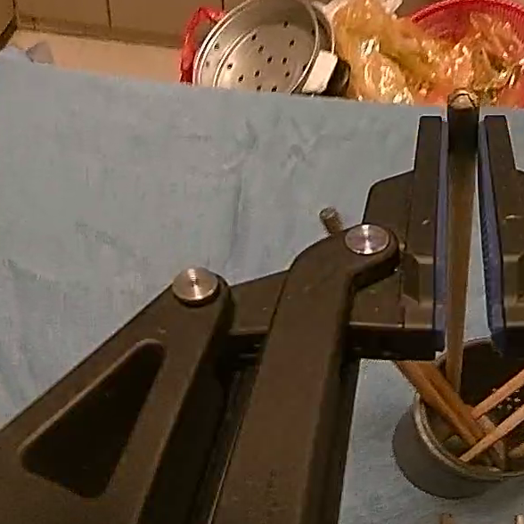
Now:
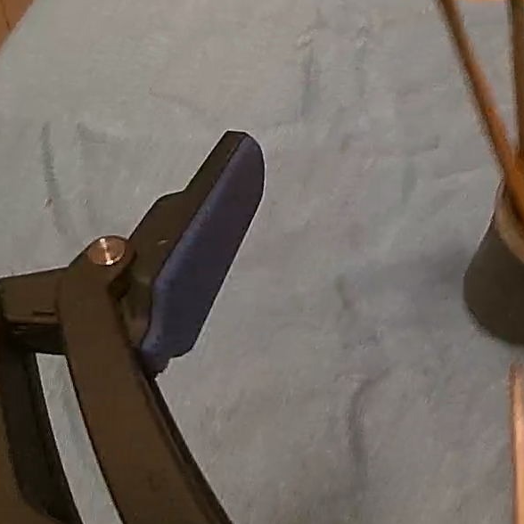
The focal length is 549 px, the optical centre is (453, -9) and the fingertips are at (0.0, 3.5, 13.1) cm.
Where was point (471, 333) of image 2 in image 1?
[403, 487]
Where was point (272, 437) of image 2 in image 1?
out of view
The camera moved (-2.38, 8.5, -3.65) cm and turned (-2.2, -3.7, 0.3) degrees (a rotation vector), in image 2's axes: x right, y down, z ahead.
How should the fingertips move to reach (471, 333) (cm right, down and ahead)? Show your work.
In image 1: (403, 487)
Lens distortion: too large to triangulate
Depth by eye ≈ 27.0 cm
Right of the camera ≈ 1.0 cm
Down from the camera ≈ 19.5 cm
Offset = (right, down, depth) − fingertips = (1.0, 19.5, 27.0) − (0.0, 3.5, 13.1) = (1.0, 16.0, 13.9) cm
Would closing now pinch that exact spot? no
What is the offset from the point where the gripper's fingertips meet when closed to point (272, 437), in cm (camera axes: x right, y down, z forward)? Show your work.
In image 1: out of view, so can't triangulate
Depth by eye ≈ 19.0 cm
Right of the camera ≈ -8.8 cm
Down from the camera ≈ 21.7 cm
Offset = (right, down, depth) − fingertips = (-8.8, 21.7, 19.0) − (0.0, 3.5, 13.1) = (-8.8, 18.2, 5.9) cm
Would closing now pinch that exact spot? no
